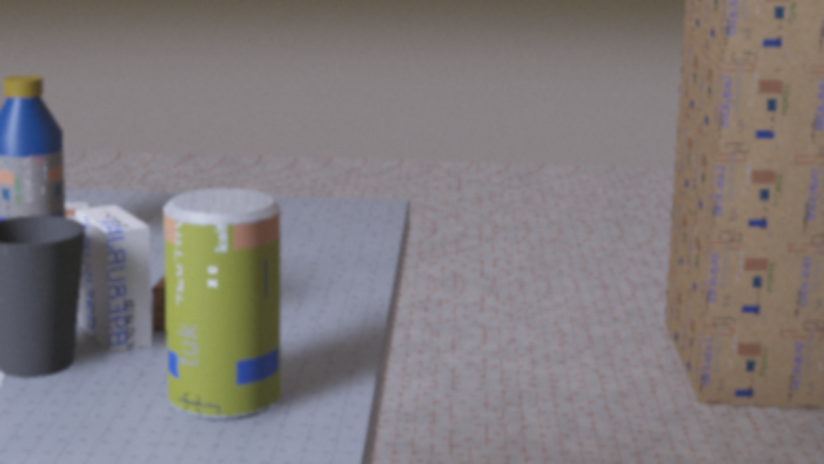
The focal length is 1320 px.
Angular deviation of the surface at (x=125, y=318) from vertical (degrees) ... 0
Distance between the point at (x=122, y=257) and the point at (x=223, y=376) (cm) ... 13.8
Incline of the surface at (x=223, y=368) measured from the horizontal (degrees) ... 90
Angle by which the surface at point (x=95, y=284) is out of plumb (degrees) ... 0
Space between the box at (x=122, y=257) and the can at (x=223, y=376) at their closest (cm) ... 7.1
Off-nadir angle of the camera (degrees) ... 74
